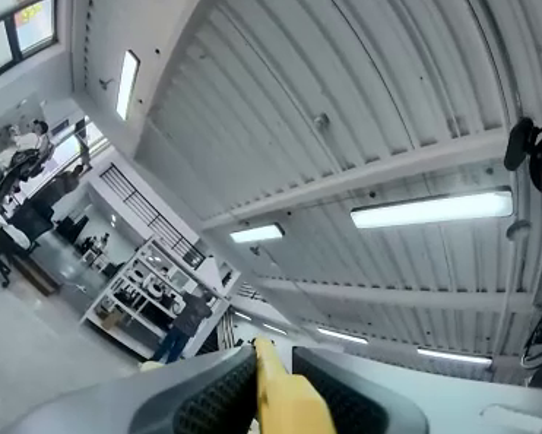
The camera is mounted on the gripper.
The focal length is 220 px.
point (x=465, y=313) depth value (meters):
2.29
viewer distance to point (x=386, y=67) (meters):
1.25
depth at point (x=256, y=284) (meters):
4.95
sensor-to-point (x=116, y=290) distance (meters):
3.17
